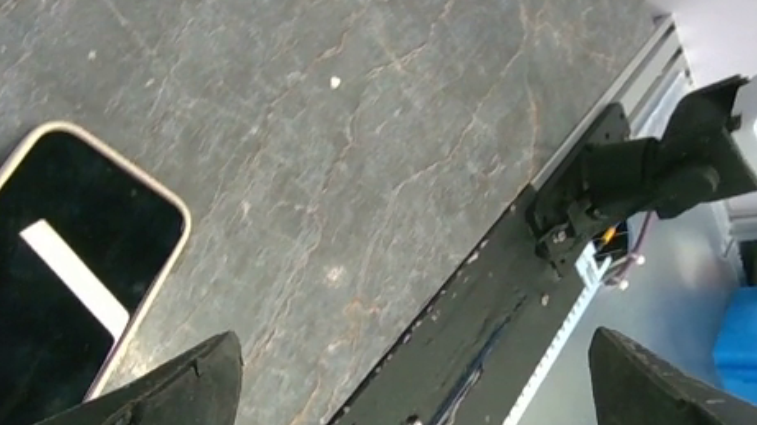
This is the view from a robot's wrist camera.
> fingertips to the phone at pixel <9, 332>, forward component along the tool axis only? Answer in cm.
5.2 cm.
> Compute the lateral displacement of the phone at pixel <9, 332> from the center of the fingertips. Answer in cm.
15.4 cm to the left.
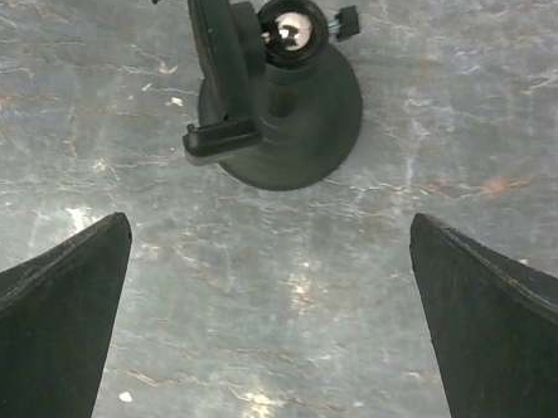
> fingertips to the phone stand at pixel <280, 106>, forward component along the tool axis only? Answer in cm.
15.6 cm.
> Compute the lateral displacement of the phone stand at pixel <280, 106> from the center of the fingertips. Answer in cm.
0.6 cm to the right.
